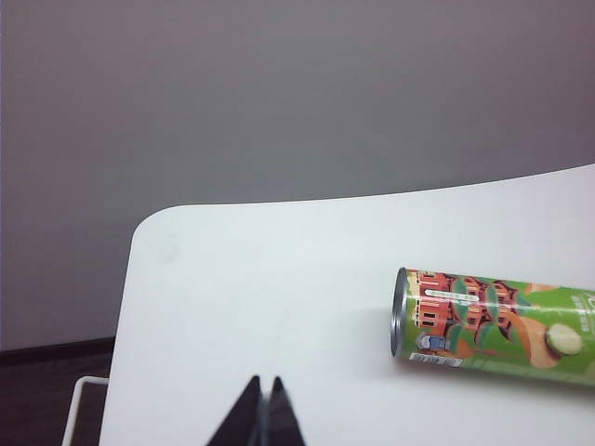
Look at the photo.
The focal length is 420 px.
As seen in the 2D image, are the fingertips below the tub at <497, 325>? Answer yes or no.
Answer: yes
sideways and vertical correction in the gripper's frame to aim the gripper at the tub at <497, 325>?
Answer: right by 5.2 in / down by 4.4 in
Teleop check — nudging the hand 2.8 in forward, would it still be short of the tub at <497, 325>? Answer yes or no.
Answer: yes
